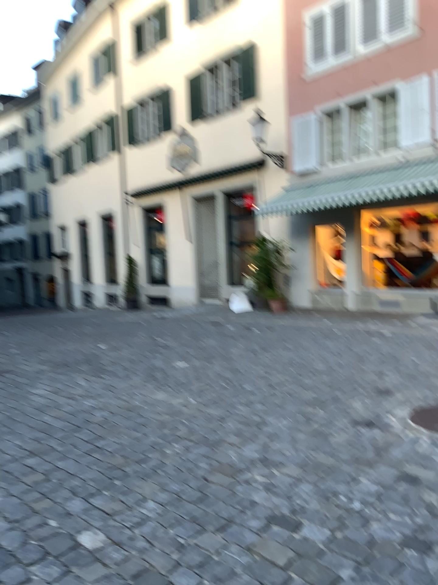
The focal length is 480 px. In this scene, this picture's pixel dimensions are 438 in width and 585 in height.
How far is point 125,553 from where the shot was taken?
7.02 ft

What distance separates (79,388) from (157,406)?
1.06 metres

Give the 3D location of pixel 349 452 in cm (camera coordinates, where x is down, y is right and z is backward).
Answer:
(110, 87, -320)

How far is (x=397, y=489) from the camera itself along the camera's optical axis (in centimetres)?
270

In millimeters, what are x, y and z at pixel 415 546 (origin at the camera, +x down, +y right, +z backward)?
(1158, 879, -2162)

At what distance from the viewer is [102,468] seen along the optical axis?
118 inches

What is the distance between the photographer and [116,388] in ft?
16.0

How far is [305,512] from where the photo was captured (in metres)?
2.45

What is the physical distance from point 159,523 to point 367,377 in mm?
3159

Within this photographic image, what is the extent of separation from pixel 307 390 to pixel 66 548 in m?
2.90

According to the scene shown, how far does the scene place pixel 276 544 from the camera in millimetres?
2180

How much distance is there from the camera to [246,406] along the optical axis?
13.9 ft

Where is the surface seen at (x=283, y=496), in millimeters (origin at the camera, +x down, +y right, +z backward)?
(1131, 350, -2619)

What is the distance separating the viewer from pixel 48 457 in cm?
318

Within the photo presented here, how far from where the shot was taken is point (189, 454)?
319 centimetres
